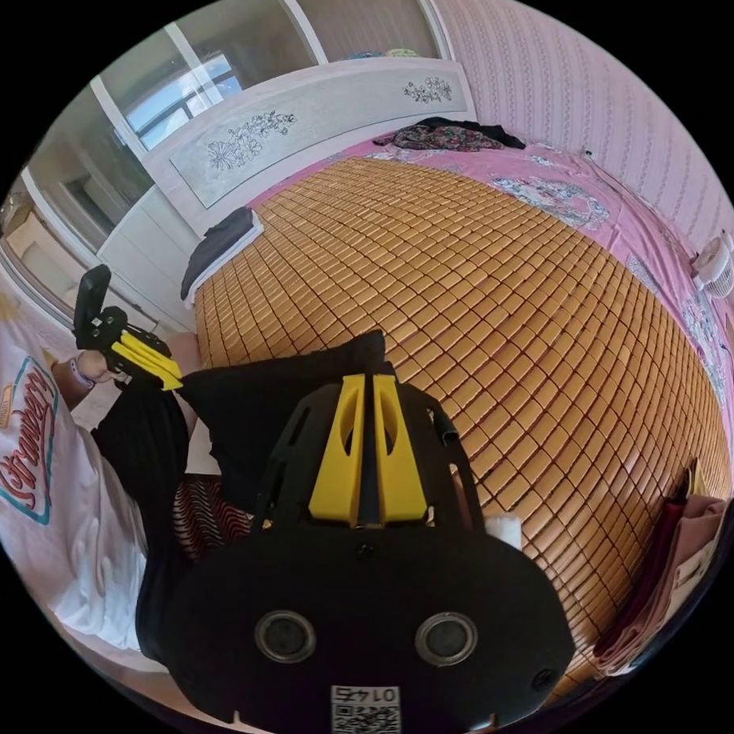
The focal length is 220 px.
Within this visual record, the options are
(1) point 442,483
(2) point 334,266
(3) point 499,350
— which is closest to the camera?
(1) point 442,483

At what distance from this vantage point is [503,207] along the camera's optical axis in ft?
1.221

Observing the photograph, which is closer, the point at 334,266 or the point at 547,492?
the point at 547,492

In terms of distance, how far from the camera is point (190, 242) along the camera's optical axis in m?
0.818

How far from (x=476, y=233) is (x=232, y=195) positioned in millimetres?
979

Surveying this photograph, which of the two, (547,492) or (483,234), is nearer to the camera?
(547,492)

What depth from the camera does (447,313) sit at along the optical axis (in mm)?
289

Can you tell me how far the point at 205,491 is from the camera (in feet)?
1.177

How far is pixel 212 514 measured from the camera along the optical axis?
0.331 m

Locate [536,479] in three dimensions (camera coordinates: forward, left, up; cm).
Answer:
(17.7, -17.7, -11.5)

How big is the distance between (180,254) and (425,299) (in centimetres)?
126.4

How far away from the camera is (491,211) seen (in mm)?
369

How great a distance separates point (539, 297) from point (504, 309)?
65 millimetres

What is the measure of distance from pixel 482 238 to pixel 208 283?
0.668m

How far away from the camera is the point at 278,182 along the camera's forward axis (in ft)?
2.502

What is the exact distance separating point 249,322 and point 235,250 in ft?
1.057

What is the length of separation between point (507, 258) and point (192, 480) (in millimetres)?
733

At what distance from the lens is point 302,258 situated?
417 millimetres

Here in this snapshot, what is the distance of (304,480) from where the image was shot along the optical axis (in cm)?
6.4

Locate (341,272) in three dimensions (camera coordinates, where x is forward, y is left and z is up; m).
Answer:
(0.366, 0.044, 0.162)

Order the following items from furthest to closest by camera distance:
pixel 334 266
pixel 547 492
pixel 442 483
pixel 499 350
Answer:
pixel 334 266
pixel 499 350
pixel 547 492
pixel 442 483

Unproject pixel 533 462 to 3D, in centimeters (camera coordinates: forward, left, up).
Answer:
(18.6, -17.6, -9.8)

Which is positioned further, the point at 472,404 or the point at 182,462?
the point at 182,462
